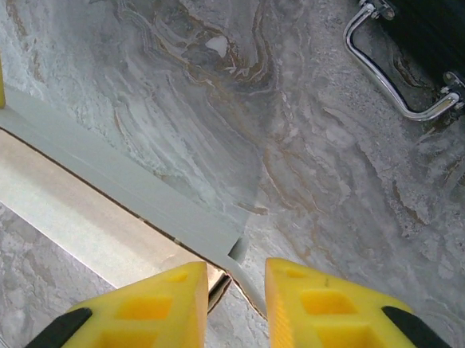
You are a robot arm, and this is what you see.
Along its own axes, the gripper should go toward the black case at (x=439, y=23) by 14.4 cm to the right and 6.5 cm up.
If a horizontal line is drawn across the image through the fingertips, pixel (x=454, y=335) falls below it.
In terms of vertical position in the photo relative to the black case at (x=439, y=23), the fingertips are further down.
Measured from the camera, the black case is 21.8 cm away.
